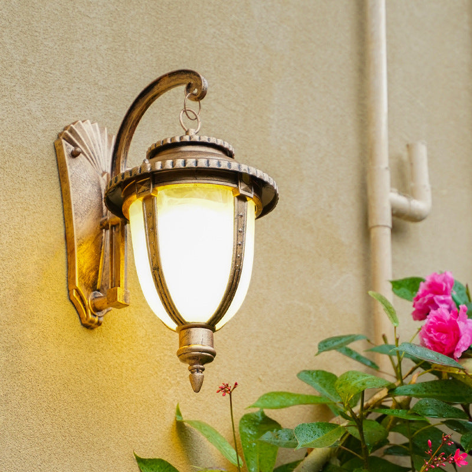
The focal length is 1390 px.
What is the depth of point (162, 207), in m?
1.563
